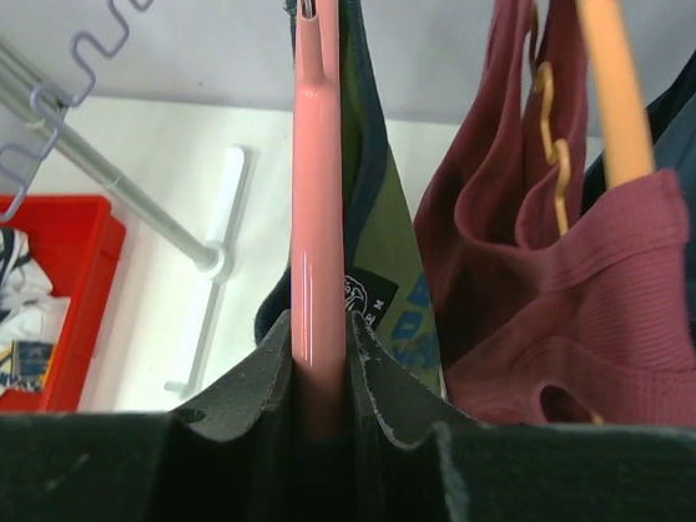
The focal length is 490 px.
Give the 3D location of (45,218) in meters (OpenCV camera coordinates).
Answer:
(-0.461, -0.065, 0.726)

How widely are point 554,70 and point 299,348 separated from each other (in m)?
0.210

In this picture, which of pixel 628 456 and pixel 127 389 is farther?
pixel 127 389

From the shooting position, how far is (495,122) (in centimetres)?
28.8

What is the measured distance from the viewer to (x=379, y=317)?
0.199 m

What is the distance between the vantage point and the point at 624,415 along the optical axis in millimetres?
139

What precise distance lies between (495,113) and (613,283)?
6.70 inches

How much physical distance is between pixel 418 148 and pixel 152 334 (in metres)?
0.457

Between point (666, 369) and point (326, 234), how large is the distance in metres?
0.100

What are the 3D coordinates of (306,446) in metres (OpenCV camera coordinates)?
(-0.008, 0.037, 0.097)

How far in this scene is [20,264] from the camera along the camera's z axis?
28.79 inches

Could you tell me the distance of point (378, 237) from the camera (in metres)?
0.186

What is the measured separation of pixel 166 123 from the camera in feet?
2.642

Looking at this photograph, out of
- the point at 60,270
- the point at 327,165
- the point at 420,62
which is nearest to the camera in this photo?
the point at 327,165

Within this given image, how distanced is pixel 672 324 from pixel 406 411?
9.7cm

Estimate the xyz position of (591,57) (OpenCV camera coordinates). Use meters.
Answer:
(0.075, -0.062, 0.149)

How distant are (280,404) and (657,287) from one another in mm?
111

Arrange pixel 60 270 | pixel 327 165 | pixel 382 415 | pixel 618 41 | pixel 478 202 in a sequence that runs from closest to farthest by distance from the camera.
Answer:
pixel 382 415
pixel 327 165
pixel 618 41
pixel 478 202
pixel 60 270

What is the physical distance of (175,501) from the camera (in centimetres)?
3.4

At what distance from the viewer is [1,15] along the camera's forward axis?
715 mm

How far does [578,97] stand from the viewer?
23.5cm

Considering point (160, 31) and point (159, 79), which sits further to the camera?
point (159, 79)
